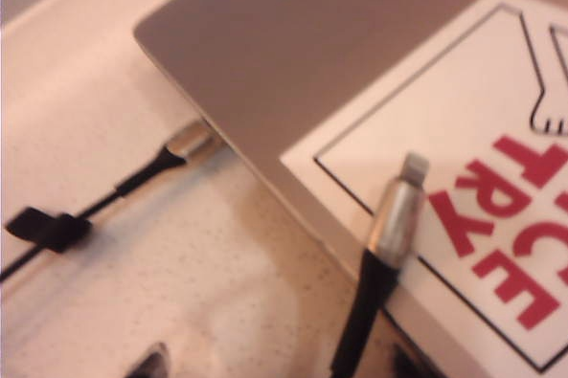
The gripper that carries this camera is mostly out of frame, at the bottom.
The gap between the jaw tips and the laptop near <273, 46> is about 115 mm.
